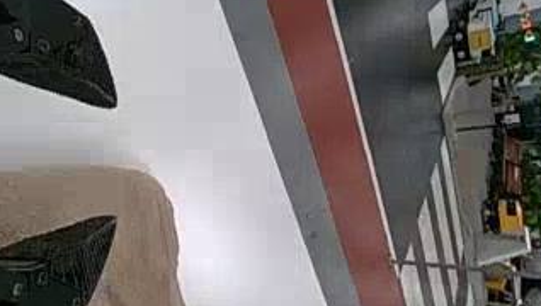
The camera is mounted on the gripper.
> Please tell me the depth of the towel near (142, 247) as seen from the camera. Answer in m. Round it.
0.33 m.
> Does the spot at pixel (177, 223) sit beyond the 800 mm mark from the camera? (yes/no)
No.
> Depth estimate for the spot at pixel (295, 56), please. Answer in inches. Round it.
90 in.
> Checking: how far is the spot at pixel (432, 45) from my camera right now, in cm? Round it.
602 cm.
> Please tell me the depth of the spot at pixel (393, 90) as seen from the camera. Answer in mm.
4013 mm.
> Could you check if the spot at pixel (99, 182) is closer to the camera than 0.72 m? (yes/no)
Yes.
